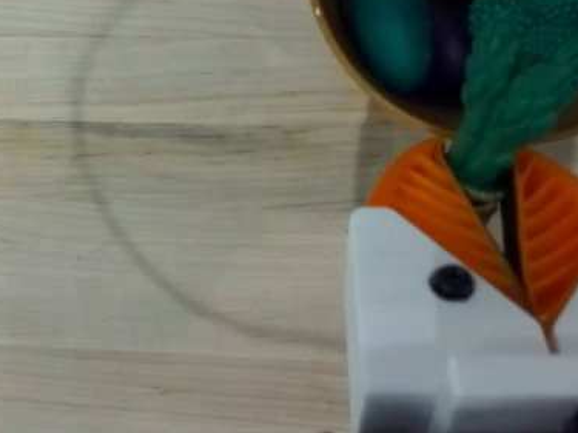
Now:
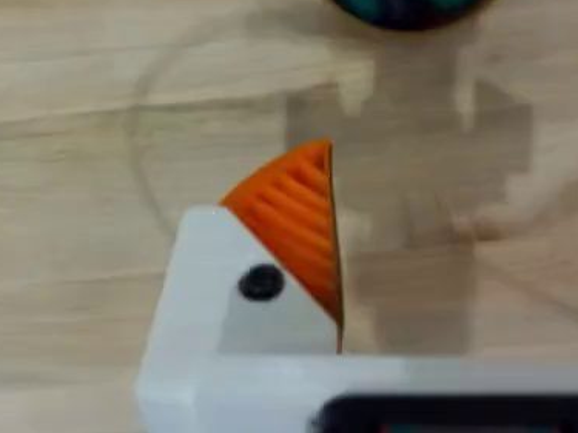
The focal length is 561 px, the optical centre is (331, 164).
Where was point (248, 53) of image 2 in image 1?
[224, 61]
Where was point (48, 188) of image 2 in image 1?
out of view
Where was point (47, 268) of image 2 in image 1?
out of view
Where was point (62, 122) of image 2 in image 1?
out of view
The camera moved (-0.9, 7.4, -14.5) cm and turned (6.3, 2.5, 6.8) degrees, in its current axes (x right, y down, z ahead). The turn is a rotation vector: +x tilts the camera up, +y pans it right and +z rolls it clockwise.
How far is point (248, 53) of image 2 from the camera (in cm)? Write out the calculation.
In image 1: (224, 61)
Lens distortion: small
Without the rotation = (224, 61) rotated by (-6.3, -2.5, -6.8) degrees = (192, 138)
Parallax in y = 138 - 53 = 85 px
Pixels from centre = 138 - 164 = -26 px
Depth = (focal length * move down - pixels from centre * move ahead) / parallax = (561 * 7.4 - (-26) * (-14.5)) / 85 = (4151.4 - 377) / 85 = 3774.4 / 85 = 44.4 cm
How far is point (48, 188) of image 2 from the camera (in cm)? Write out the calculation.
In image 1: out of view, so can't triangulate
Depth by eye ≈ 45.4 cm
